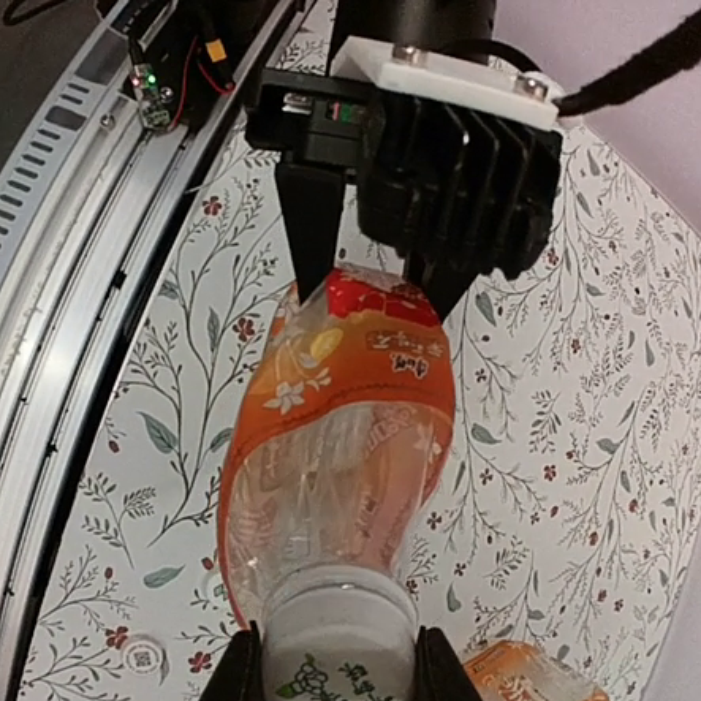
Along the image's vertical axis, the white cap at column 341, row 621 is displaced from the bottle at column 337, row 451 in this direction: down.
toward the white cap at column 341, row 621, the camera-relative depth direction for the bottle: closer
